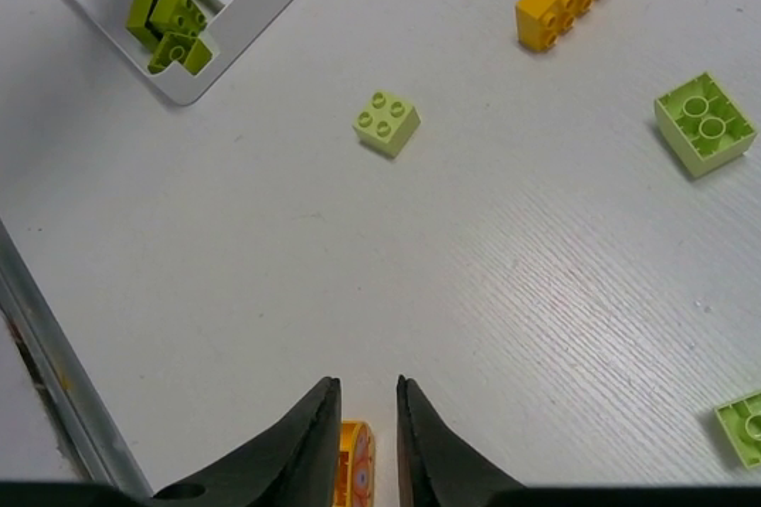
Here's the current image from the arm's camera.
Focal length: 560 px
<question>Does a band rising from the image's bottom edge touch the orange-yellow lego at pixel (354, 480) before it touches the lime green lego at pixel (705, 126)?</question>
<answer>yes</answer>
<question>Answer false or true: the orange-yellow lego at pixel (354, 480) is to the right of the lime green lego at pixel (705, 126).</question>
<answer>false</answer>
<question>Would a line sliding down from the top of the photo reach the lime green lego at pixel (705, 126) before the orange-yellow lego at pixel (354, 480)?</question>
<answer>yes</answer>
